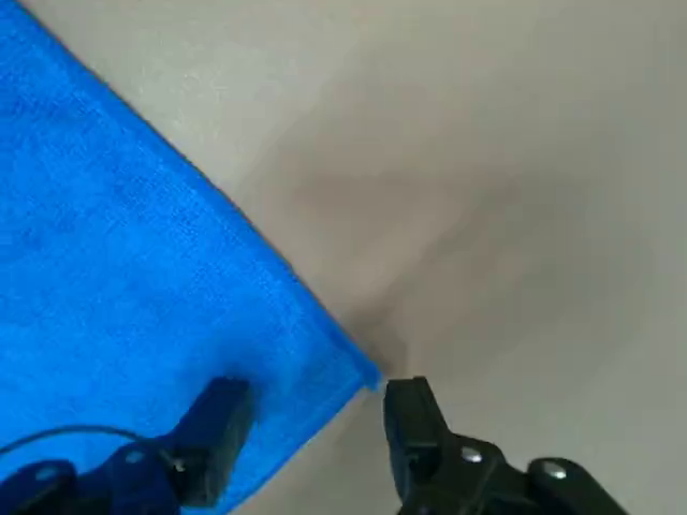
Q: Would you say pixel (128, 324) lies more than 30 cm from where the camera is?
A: no
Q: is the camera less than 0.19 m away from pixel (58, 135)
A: yes
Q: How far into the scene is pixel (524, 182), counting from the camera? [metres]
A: I'd say 0.152 m.
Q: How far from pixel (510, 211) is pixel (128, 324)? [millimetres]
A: ~150 mm
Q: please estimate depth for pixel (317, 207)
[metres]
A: Approximately 0.150 m.
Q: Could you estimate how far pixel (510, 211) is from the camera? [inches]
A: Somewhere near 6.1 in.
